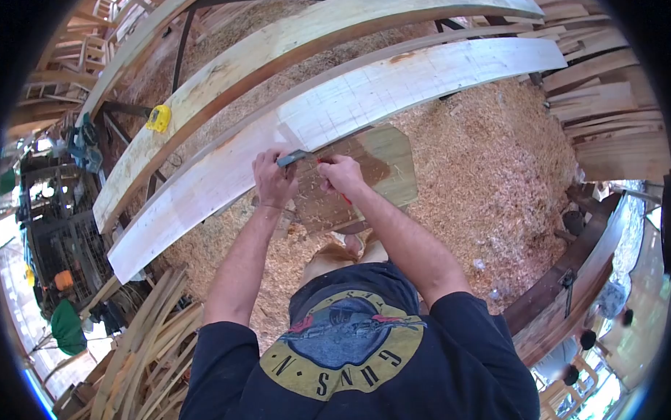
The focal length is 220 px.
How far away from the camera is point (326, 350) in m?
0.24

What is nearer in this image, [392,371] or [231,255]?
[392,371]

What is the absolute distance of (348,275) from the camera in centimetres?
57.9

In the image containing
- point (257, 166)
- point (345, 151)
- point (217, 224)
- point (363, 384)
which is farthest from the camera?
point (217, 224)

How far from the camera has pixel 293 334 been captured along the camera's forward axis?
27.6 centimetres

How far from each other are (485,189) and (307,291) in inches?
50.15

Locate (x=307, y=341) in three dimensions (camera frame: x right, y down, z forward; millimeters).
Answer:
(-37, 173, 258)

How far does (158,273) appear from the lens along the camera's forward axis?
1.48 m

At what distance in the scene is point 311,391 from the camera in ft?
0.58

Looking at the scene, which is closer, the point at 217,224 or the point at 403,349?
the point at 403,349

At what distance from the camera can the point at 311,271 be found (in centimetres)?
68.2

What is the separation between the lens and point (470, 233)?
1264mm

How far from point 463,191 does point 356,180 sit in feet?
3.60

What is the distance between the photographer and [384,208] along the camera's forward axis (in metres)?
0.41

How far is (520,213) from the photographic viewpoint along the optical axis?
3.619 ft

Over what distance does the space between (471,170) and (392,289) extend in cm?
109.8

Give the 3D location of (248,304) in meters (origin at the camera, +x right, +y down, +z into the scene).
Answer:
(-0.151, 0.162, 0.343)

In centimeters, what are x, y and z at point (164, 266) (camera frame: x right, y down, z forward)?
(-147.1, 45.2, 146.5)

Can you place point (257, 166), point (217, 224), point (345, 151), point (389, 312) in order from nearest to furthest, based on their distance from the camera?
point (389, 312), point (257, 166), point (345, 151), point (217, 224)

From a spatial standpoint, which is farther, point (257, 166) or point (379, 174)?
point (379, 174)

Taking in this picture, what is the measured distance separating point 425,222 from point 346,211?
2.591 feet

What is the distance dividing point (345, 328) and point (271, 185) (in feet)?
1.03

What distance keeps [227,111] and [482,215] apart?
69.44 inches
